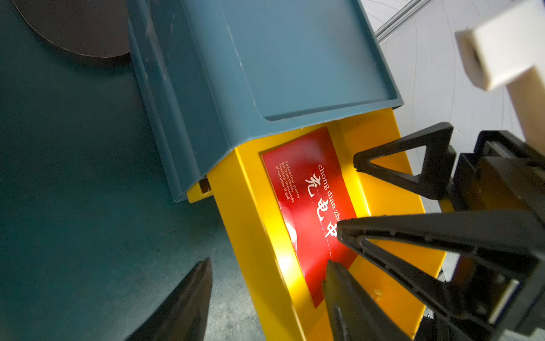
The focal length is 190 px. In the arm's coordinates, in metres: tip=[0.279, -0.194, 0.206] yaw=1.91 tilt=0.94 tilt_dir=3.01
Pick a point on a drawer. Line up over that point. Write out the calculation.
Drawer: at (239, 236)
Where the gripper would land: (259, 270)
Offset right in the picture ≈ -0.008 m
Offset up in the picture ≈ 0.017 m
Picture right, in the arm's axes = (cos(yaw), sin(yaw)) = (cos(1.91), sin(1.91)) = (-0.333, 0.943)
Picture up, in the arm's axes = (-sin(yaw), cos(yaw)) = (-0.943, -0.333)
Move = offset right * picture right + offset up * picture up = -0.008 * (-0.333, 0.943) + 0.017 * (-0.943, -0.333) = (-0.013, -0.013) m
Goal = tip + move = (0.279, -0.194) + (-0.013, -0.013) = (0.266, -0.207) m
Length of the move = sqrt((-0.013)^2 + (-0.013)^2) = 0.018 m
Lined up already (within 0.02 m)? 0.018 < 0.02, so yes
